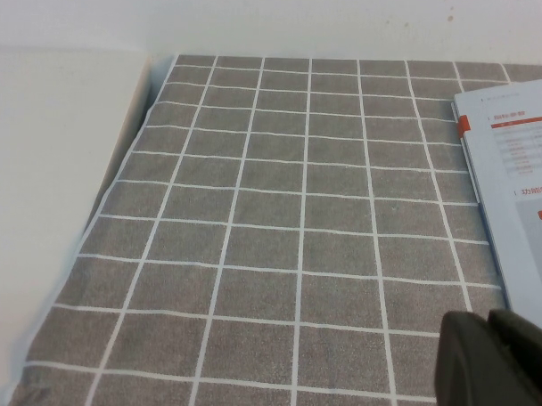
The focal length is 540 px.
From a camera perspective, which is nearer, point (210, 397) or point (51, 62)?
point (210, 397)

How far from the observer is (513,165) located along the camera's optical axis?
15.55 inches

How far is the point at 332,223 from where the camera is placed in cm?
36.3

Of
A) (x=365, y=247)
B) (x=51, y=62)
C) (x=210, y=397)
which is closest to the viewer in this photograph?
(x=210, y=397)

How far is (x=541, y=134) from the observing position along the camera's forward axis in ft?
1.361

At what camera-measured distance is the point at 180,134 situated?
44.4 cm

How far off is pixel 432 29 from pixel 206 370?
1.403ft

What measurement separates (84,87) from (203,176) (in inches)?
7.24

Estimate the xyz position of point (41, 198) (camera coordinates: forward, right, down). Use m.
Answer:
(0.376, -0.159, -0.003)

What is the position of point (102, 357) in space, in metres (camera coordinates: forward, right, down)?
(0.275, -0.086, 0.079)

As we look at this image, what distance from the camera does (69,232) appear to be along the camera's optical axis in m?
0.348

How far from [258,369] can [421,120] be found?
11.42 inches

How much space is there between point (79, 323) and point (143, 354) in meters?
0.042

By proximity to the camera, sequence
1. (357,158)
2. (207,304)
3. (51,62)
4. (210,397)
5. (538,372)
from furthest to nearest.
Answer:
(51,62), (357,158), (207,304), (210,397), (538,372)

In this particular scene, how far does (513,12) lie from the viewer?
53.5 cm

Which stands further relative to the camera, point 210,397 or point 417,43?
point 417,43

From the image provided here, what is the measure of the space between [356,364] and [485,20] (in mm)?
411

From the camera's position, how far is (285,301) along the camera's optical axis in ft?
1.008

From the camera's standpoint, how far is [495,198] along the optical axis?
37.3 centimetres

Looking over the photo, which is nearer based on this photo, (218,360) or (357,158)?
(218,360)

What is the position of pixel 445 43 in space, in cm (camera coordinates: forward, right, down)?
(55.8, 17.8, -16.3)

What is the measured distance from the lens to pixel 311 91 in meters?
0.511

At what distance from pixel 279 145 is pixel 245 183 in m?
0.059
